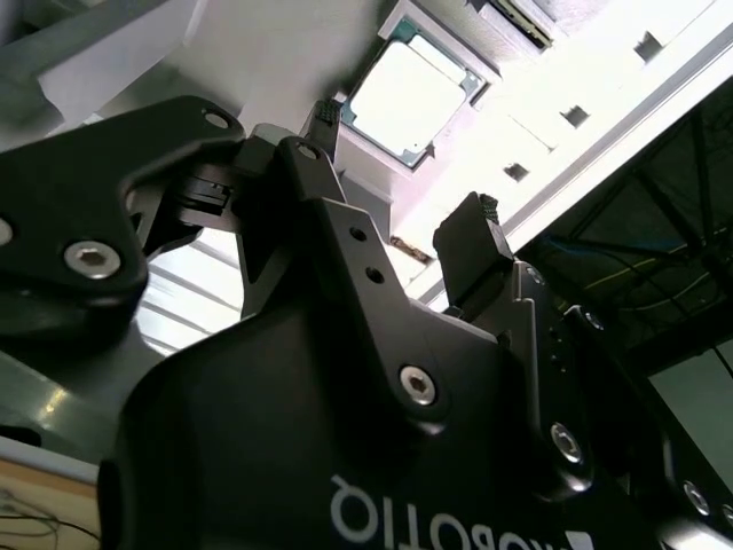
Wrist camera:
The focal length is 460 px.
the cpu range from camera - 8 inches.
